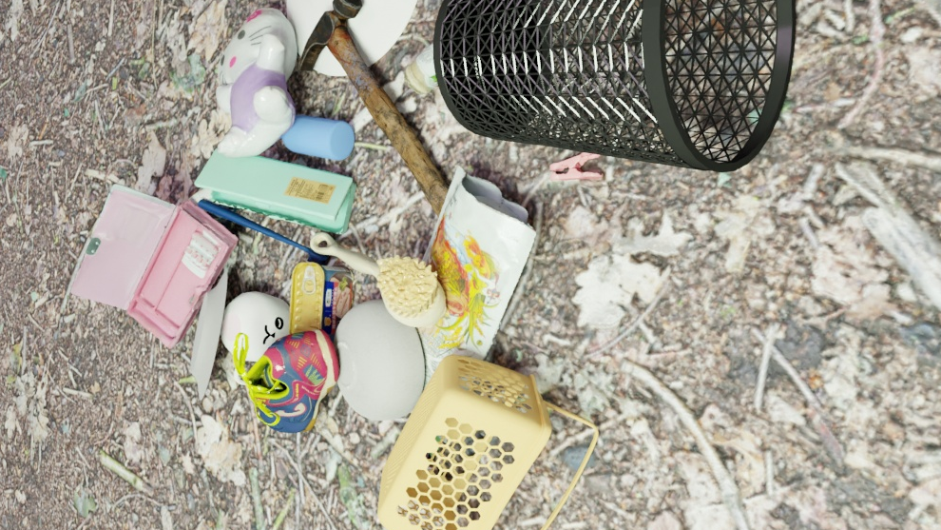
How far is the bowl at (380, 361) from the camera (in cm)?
96.4
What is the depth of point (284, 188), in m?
1.018
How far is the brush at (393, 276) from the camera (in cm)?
96.5
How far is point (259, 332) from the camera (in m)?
1.080
